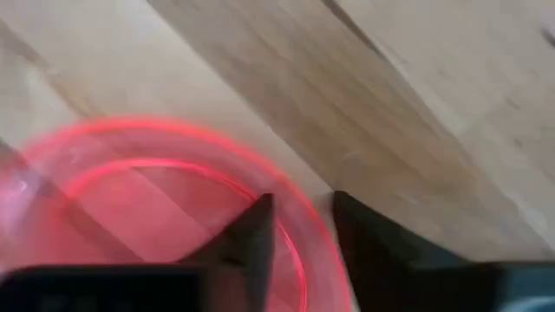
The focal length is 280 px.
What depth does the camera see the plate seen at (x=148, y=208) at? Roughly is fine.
That's 12 centimeters.
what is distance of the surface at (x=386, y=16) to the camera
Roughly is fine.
It's about 8 centimeters away.
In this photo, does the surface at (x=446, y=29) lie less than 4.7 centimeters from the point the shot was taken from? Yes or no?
No
